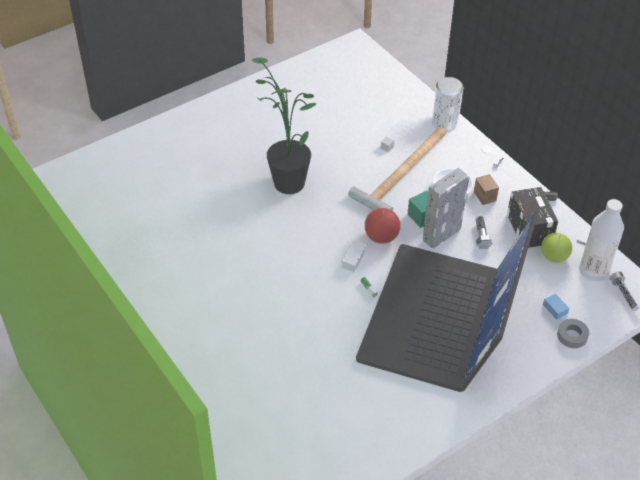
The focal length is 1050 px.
What is the depth separation between the laptop near (442, 314) and the spot at (572, 94), the farther of the two?
1) 0.39 m
2) 0.59 m
-> 2)
what depth is the block near (556, 306) at
1) 7.68 m
2) 5.07 m
3) 3.35 m
4) 2.21 m
-> 4)
For this image, determine the depth of the box near (354, 256).
1) 5.79 m
2) 2.29 m
3) 1.44 m
4) 3.64 m
-> 2)
Report the depth value at the spot at (569, 251).
1) 14.35 m
2) 4.21 m
3) 7.77 m
4) 2.28 m
-> 4)
I need to know: is the spot at (620, 226) over 1.2 m from the camera?
1) Yes
2) No
-> 1)
Give me the depth of the spot at (458, 425).
1) 0.66 m
2) 3.59 m
3) 1.16 m
4) 2.04 m
-> 4)
Depth reading at the spot at (554, 218)?
1) 1.24 m
2) 0.36 m
3) 0.67 m
4) 2.30 m
-> 4)
From the camera's point of view, is the spot at (280, 190) more than 1 m away?
1) No
2) Yes
-> 2)
